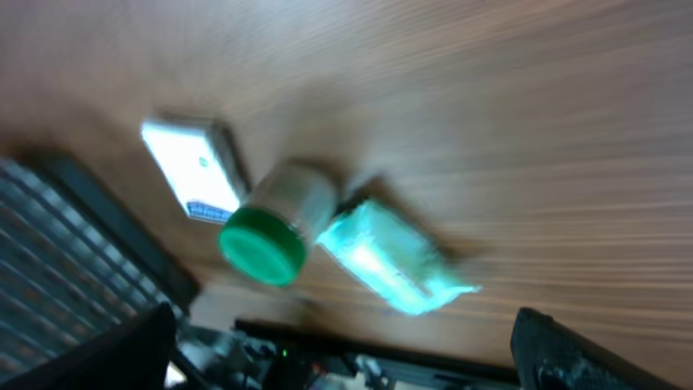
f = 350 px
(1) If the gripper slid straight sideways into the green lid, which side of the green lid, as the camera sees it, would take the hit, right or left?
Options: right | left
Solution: right
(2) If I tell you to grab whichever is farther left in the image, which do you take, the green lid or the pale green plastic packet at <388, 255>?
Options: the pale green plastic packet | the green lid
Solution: the green lid
